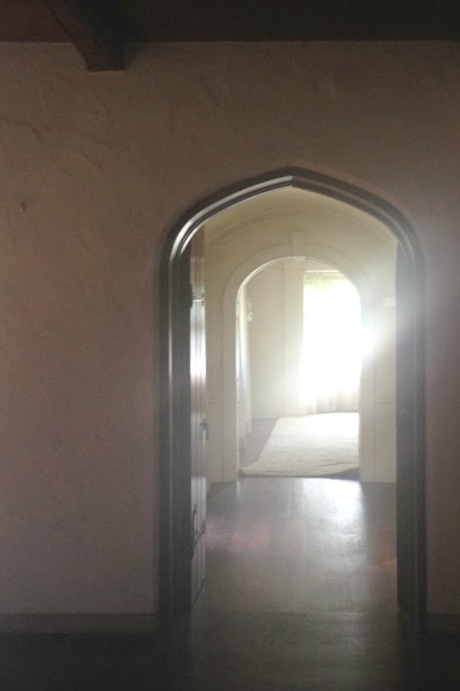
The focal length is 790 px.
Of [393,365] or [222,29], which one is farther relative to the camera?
[393,365]

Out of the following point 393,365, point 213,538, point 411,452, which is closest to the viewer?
point 411,452

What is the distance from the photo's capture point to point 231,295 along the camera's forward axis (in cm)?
877

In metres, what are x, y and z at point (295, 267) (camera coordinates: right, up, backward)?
(1.31, 1.56, -15.82)

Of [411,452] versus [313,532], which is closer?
[411,452]

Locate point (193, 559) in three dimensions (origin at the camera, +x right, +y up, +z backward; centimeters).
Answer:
(-21, -124, -458)

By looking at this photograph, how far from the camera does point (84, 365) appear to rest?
4.04m

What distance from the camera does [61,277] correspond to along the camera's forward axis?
4.04 metres

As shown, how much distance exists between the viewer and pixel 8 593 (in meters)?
4.00

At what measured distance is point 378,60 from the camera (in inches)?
159

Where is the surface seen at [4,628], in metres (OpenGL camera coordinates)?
(-1.14, -1.43, -4.00)

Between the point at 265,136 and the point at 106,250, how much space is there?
1.01 m

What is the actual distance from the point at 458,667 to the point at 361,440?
503 cm

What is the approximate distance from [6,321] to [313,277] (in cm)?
1310

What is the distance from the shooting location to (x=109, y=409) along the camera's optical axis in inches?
159

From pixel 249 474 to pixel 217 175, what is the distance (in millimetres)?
5512

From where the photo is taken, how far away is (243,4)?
3580mm

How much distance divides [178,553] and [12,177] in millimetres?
2161

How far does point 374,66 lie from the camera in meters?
4.03

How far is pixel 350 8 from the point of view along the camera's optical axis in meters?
3.62

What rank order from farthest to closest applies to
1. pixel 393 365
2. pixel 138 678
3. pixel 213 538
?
pixel 393 365 → pixel 213 538 → pixel 138 678

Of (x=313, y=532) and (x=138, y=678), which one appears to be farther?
(x=313, y=532)

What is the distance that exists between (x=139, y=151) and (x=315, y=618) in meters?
2.68
